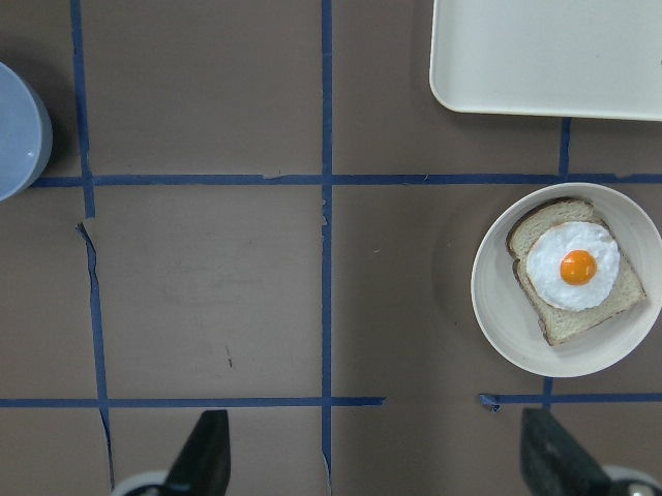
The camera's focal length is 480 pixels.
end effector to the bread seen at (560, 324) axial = 32.8 centimeters.
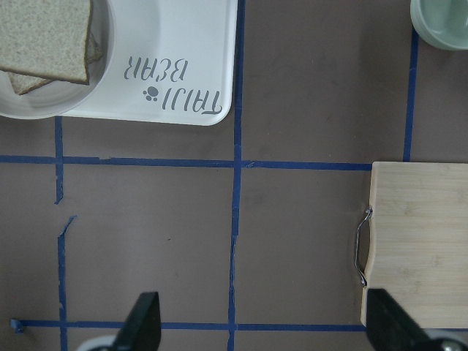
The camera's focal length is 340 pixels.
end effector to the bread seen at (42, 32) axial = 22.1 centimeters.
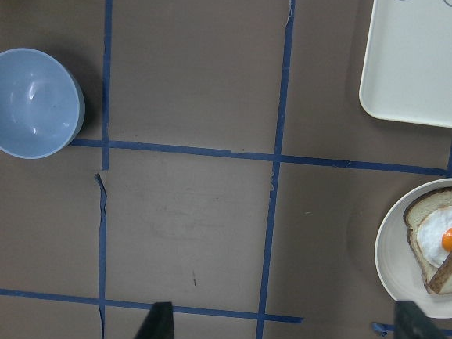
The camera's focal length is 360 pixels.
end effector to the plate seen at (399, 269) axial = 35.0 centimeters.
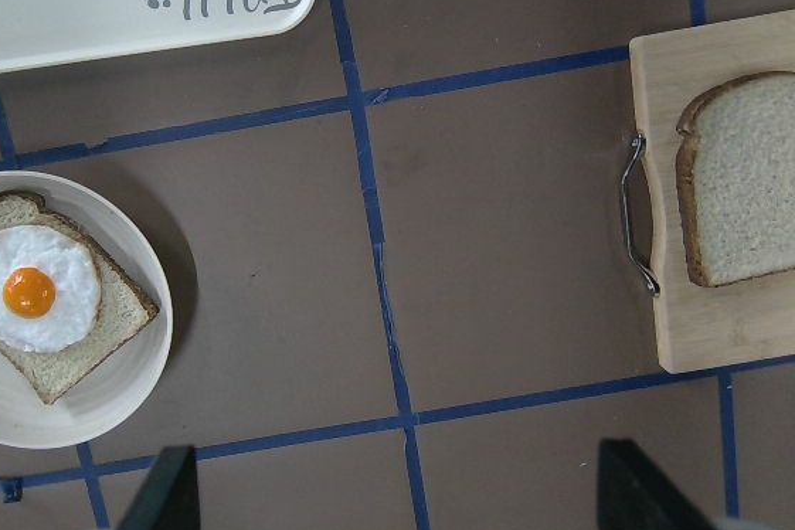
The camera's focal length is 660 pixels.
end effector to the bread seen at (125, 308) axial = 29.6 centimeters.
